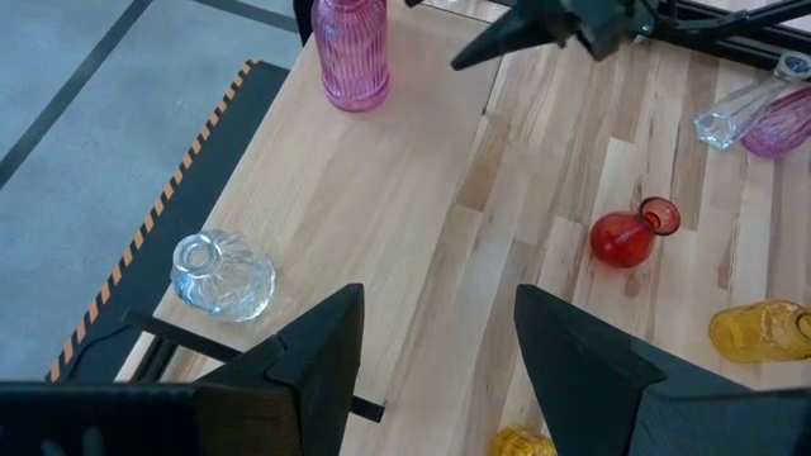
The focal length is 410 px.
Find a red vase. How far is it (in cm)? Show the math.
Pixel: (626, 232)
Edge pixels: (593, 251), (679, 217)
Size in pixels = √((679 − 593)² + (251 − 217)²) = 92 px
Actual size ≈ 10.1 cm
Depth = focal length × actual size / size in pixels = 410 × 10.1 / 92 = 45.0 cm
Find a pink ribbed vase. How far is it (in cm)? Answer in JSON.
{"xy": [347, 19], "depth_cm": 32.3}
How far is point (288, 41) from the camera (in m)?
1.665
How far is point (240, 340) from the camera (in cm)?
31.6
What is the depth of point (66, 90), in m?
1.563
